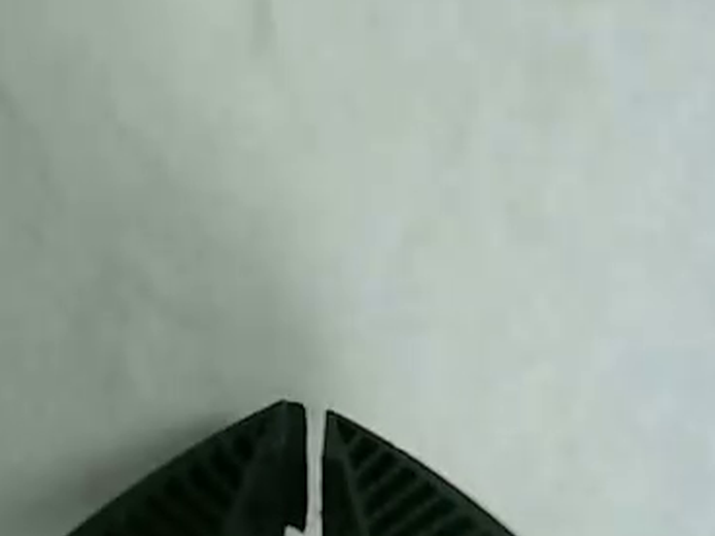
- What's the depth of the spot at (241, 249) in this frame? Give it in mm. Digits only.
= 134
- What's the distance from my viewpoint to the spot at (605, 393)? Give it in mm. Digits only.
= 139
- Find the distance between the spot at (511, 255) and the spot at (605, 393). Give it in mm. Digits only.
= 27
